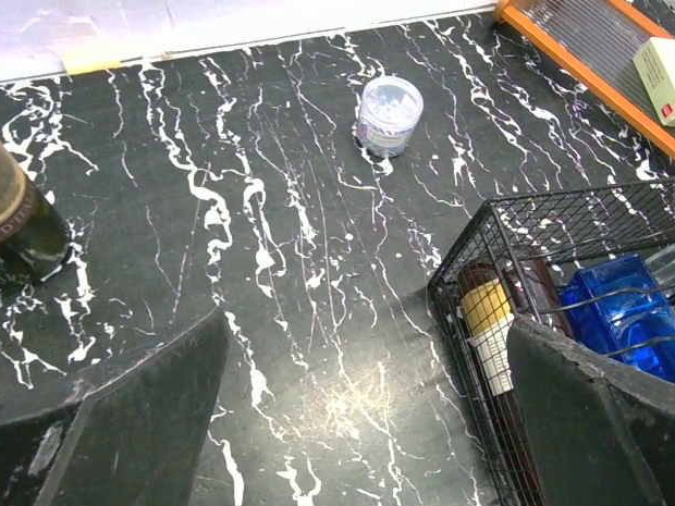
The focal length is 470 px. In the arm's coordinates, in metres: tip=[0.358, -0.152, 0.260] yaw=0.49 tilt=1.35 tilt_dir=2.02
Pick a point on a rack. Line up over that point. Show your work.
Rack: pixel (561, 229)
Where the gripper would land: (311, 427)
Offset right in the picture ≈ 0.243 m
Offset up in the picture ≈ 0.200 m
Picture right, in the arm's axes = (cos(yaw), sin(yaw)) = (cos(0.49), sin(0.49)) = (0.882, 0.471)
Picture up, in the arm's axes = (-sin(yaw), cos(yaw)) = (-0.471, 0.882)
Move = offset right × picture right + offset up × picture up = 0.243 × (0.882, 0.471) + 0.200 × (-0.471, 0.882) = (0.120, 0.291) m
New position = tip + move = (0.358, -0.152) + (0.120, 0.291) = (0.478, 0.139) m
Length of the move = √(0.120² + 0.291²) = 0.315 m
Lined up before moving (within 0.02 m)? 0.315 ≥ 0.02, so no
